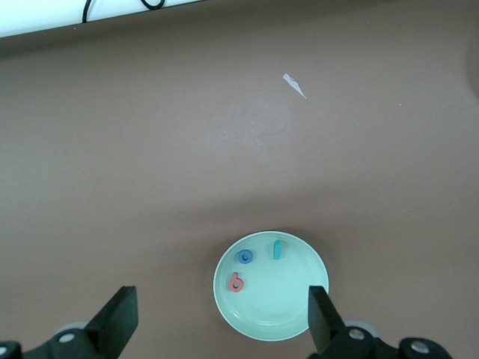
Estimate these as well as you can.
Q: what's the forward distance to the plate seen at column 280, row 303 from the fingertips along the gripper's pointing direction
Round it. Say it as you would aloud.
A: thirteen inches
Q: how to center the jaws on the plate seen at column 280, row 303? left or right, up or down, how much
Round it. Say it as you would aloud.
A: three inches to the right, then seven inches down
